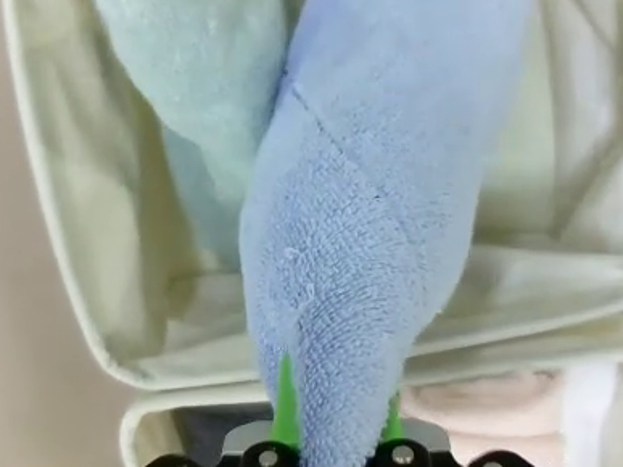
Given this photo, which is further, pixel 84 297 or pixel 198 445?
pixel 198 445

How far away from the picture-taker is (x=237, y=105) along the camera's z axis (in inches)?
8.27

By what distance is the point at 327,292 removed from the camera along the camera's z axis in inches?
4.91

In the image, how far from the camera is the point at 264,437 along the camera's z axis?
115mm

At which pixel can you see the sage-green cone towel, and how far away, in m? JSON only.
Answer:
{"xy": [189, 29], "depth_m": 0.172}

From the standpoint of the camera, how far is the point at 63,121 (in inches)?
9.53

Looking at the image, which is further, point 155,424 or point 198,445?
point 198,445

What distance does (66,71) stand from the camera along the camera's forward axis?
0.244 meters

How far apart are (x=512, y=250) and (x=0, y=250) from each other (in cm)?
35.3

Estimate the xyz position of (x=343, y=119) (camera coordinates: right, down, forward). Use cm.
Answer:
(0.8, -2.8, 14.2)

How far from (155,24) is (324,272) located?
0.095 m

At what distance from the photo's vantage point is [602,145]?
30.7 centimetres

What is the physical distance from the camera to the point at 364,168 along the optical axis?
0.444 ft

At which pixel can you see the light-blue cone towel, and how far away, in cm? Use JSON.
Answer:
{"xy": [390, 174], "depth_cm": 13.5}

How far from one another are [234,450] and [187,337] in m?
0.184

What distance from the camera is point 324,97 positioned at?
0.484ft

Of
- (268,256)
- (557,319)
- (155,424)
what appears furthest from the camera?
(155,424)

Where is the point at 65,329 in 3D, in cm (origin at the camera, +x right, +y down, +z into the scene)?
(-18.5, 7.2, 40.8)
